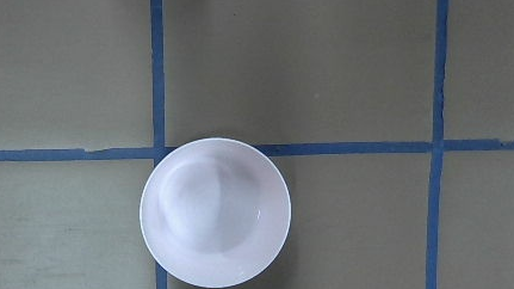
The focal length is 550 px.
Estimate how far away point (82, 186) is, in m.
0.48
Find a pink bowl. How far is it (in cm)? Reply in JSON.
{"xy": [215, 211], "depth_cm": 47.9}
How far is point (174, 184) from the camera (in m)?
0.47
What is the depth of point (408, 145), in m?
0.48
